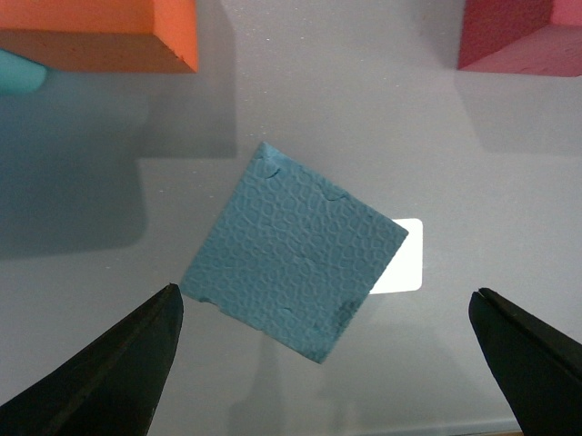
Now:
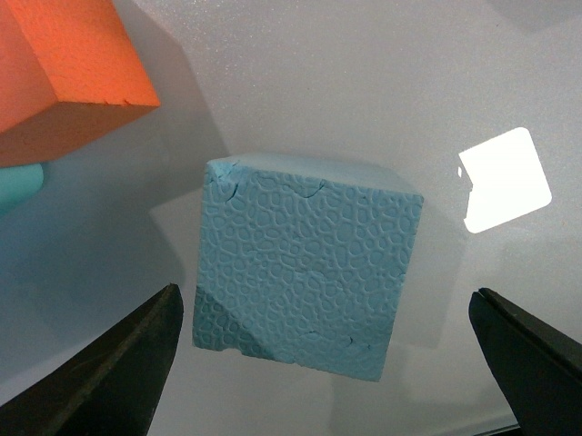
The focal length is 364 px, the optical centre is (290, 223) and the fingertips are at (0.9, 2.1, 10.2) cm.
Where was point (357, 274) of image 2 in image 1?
[341, 273]
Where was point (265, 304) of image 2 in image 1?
[259, 273]
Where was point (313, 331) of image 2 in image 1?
[288, 308]
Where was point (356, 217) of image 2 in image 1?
[358, 229]
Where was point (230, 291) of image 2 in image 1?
[234, 252]
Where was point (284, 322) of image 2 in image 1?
[267, 293]
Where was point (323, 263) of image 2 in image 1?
[319, 255]
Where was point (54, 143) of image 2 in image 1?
[90, 59]
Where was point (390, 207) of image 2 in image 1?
[385, 231]
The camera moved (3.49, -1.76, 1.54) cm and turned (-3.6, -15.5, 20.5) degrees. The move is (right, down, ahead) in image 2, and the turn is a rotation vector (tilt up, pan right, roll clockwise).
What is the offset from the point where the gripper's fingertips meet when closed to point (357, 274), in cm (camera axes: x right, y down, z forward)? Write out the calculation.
Same point in image 1: (341, 273)
Lens distortion: small
Without the rotation = (341, 273) rotated by (3.6, 15.5, -20.5) degrees = (457, 212)
Parallax in x = 457 − 357 = 100 px
Pixels from centre = 457 − 290 = 167 px
Depth = (focal length × move right − pixels from centre × move ahead) / parallax = (364 × 3.49 − 167 × 1.54) / 100 = (1270.36 − 257.18) / 100 = 1013.18 / 100 = 10.1 cm
Right of the camera = (x − centre x) × depth / focal length = (357 − 290) × 10.1 / 364 = 1.9 cm
Down from the camera = (y − centre y) × depth / focal length = (274 − 223) × 10.1 / 364 = 1.4 cm
From the fingertips = (right, down, depth) − fingertips = (1.9, 1.4, 10.1) − (0.9, 2.1, 10.2) = (1.0, -0.7, -0.1) cm
Between the fingers? yes
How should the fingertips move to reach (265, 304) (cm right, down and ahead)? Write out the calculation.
Same point in image 1: (259, 273)
Lens distortion: small
Without the rotation = (259, 273) rotated by (3.6, 15.5, -20.5) degrees = (372, 241)
Parallax in x = 372 − 265 = 107 px
Pixels from centre = 372 − 290 = 82 px
Depth = (focal length × move right − pixels from centre × move ahead) / parallax = (364 × 3.49 − 82 × 1.54) / 107 = (1270.36 − 126.28) / 107 = 1144.08 / 107 = 10.7 cm
Right of the camera = (x − centre x) × depth / focal length = (265 − 290) × 10.7 / 364 = -0.7 cm
Down from the camera = (y − centre y) × depth / focal length = (304 − 223) × 10.7 / 364 = 2.4 cm
From the fingertips = (right, down, depth) − fingertips = (-0.7, 2.4, 10.7) − (0.9, 2.1, 10.2) = (-1.6, 0.3, 0.5) cm
Between the fingers? yes
